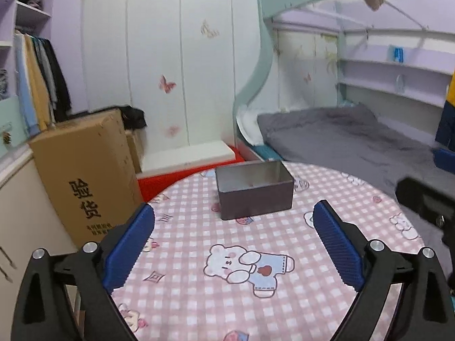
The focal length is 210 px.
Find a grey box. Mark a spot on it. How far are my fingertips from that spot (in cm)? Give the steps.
Where the fingertips would meet: pixel (233, 200), depth ≈ 13.1 cm
Grey box: pixel (252, 188), depth ≈ 35.7 cm
Ahead = object depth − fingertip depth = 35.7 − 13.1 = 22.6 cm
Right of the fingertips ≈ 3.2 cm
Down from the fingertips ≈ 3.9 cm
Distance = √(ahead² + right² + down²) = √(22.6² + 3.2² + 3.9²) = 23.2 cm
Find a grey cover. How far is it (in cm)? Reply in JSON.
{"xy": [347, 140], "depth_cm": 116.7}
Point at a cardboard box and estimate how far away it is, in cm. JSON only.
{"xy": [133, 139], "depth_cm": 114.8}
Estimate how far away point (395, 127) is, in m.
1.390
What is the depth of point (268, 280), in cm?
24.6
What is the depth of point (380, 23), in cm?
122.5
